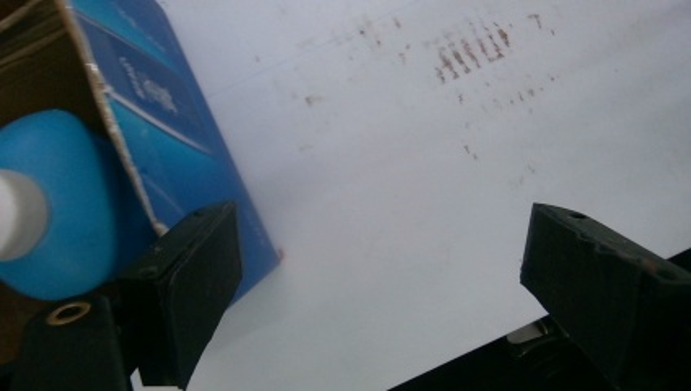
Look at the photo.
[INFO] depth order the box at pixel x=175, y=106 vs the blue bottle at pixel x=52, y=202 - farther: box
[INFO] lens-to-pixel x=83, y=180 distance (cm): 14.3
[INFO] further back: pixel x=567, y=155 or the white cap at pixel x=18, y=214: pixel x=567, y=155
[INFO] lens-to-pixel x=421, y=121 distance (cm): 30.7
[INFO] pixel x=603, y=202 depth estimate (cm): 30.8
[INFO] camera-to-pixel x=354, y=92 distance (cm): 30.7
